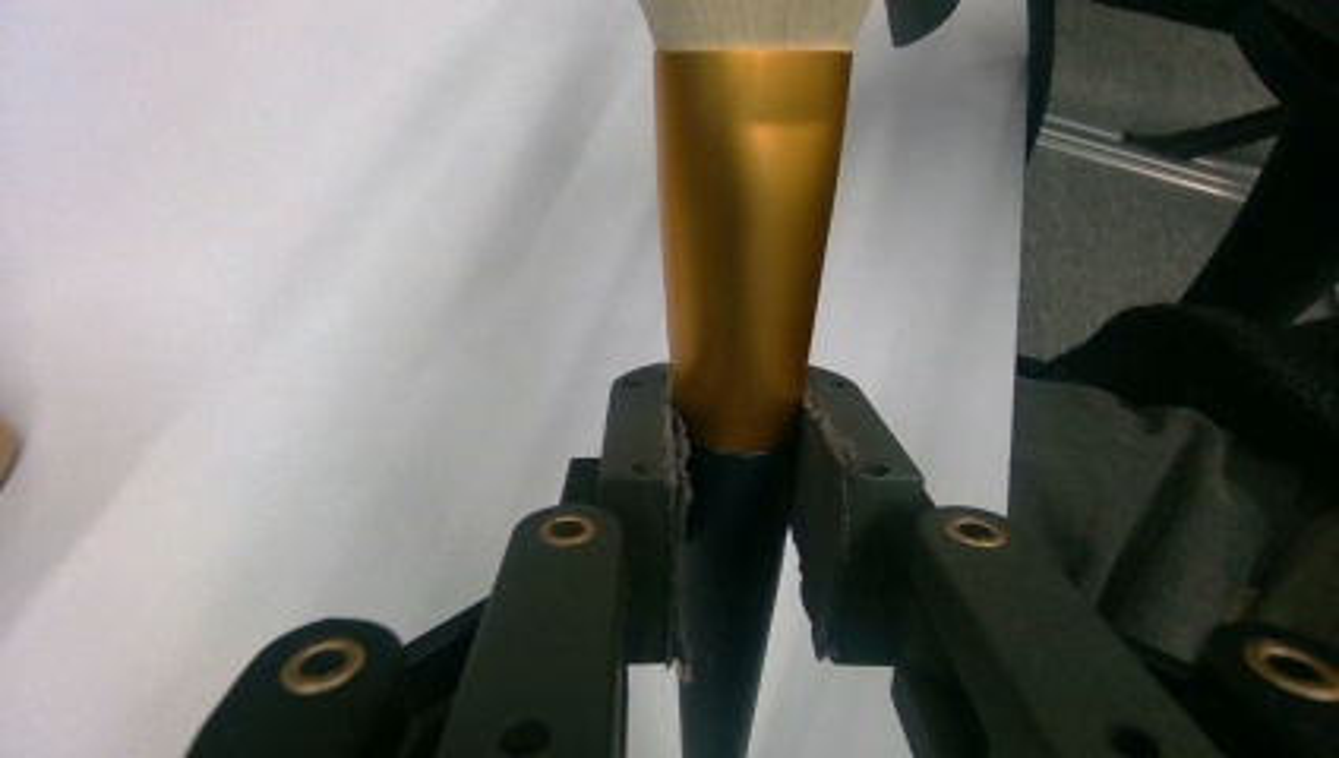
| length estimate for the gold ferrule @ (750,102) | 0.05 meters. |
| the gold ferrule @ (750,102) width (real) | 0.02 meters. |
